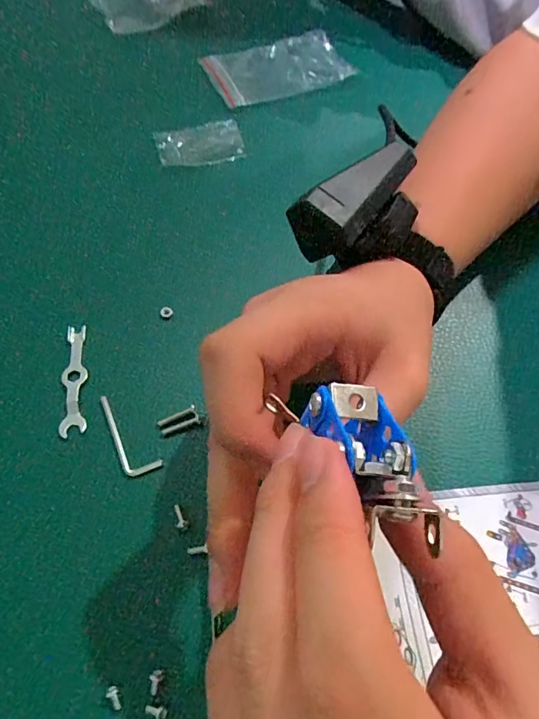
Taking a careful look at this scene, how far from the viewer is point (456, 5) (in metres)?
0.397

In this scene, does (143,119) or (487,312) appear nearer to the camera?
(487,312)

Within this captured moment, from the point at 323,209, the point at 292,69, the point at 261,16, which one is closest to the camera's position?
the point at 323,209

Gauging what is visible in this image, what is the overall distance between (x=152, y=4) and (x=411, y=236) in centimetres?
37.4

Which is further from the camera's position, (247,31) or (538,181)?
(247,31)

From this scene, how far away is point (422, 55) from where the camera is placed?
1.383ft

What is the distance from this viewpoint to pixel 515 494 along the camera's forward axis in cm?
23.7

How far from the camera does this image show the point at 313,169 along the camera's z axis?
39.6 cm

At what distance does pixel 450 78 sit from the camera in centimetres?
40.9

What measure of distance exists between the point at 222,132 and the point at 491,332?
24.7cm

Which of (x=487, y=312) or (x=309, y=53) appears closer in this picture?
(x=487, y=312)

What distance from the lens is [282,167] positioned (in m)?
0.391

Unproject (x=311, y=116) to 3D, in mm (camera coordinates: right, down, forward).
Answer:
(35, -203, 388)

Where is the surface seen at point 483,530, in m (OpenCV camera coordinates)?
(0.107, 0.085, 0.230)

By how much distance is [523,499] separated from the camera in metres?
0.236

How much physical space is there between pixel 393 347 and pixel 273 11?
0.735 m

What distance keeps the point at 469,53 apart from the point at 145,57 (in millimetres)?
297

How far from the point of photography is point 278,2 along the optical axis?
26.61 inches

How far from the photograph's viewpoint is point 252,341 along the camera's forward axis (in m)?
0.147

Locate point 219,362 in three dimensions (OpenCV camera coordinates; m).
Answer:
(-0.016, 0.001, 0.145)

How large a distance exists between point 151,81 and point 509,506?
46.3 centimetres

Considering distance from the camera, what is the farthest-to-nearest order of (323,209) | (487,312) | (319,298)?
(487,312) → (323,209) → (319,298)

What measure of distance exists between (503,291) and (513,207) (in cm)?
7.0
